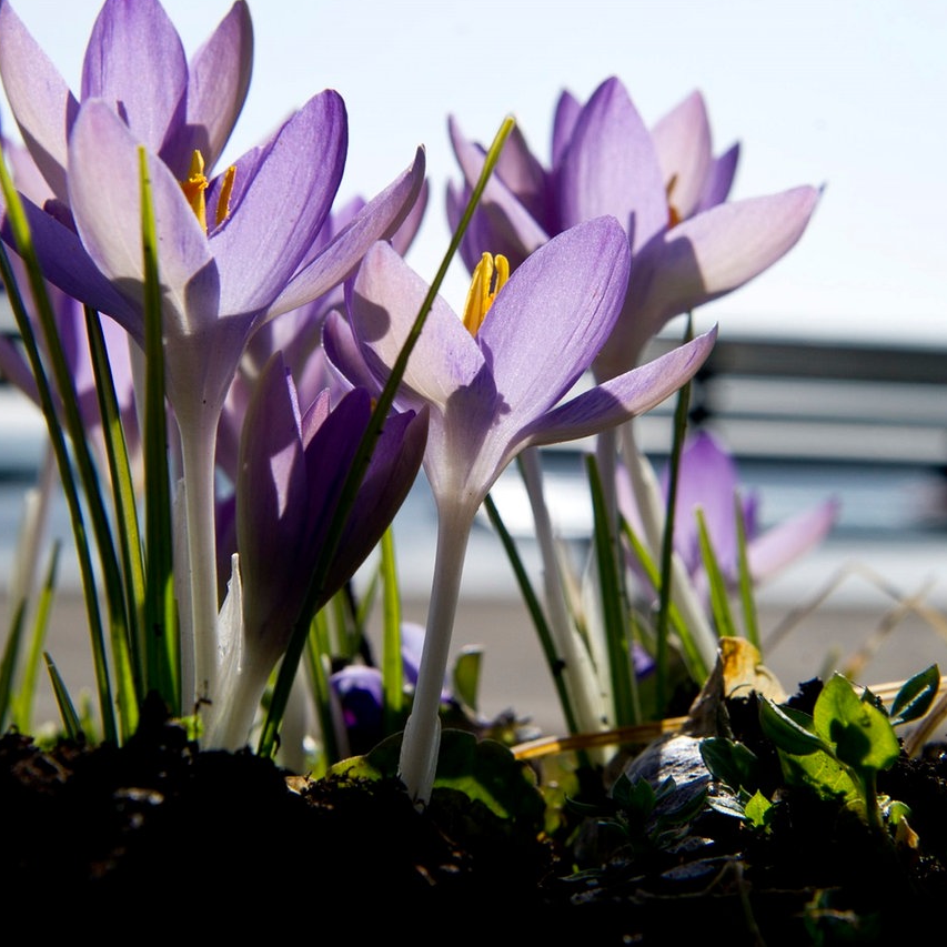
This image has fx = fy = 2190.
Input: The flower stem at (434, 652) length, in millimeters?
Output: 42 millimeters
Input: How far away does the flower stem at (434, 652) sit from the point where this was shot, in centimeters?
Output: 29.9 centimeters
